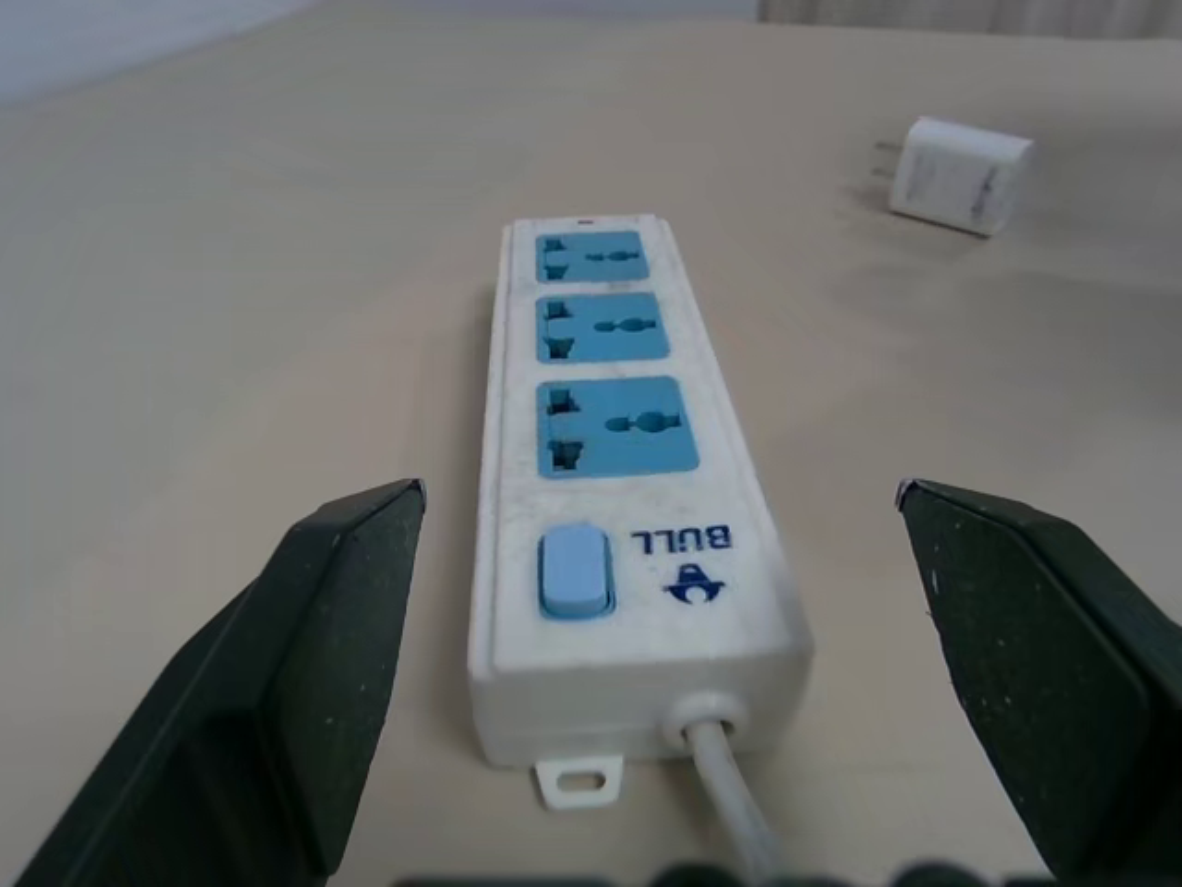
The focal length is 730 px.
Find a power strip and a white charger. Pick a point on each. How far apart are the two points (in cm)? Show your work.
Power strip: at (638, 618), depth ≈ 11.4 cm
White charger: at (957, 174), depth ≈ 28.5 cm
Offset across the image ≈ 19.3 cm
Depth offset = 28.5 - 11.4 = 17.1 cm
Total distance = sqrt(offset across the image^2 + depth offset^2) = sqrt(19.3^2 + 17.1^2) = 25.8 cm
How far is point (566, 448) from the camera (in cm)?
15.0
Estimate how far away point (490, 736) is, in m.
0.120
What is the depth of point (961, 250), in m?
0.280
